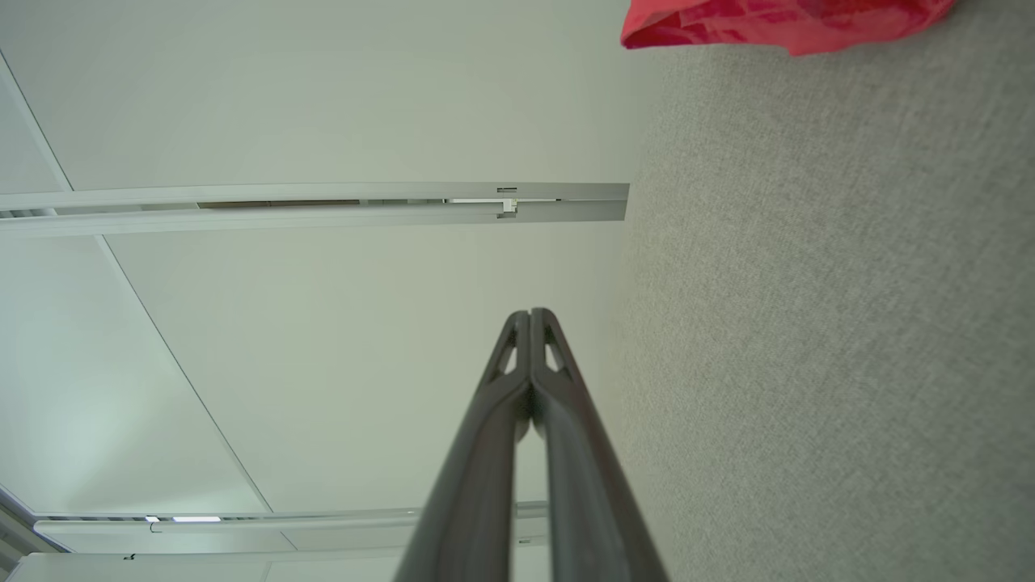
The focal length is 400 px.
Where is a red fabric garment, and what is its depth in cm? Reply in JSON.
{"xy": [810, 27], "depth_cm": 13.7}
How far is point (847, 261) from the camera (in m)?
0.14
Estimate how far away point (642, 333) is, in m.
0.34
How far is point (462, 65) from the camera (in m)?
0.61
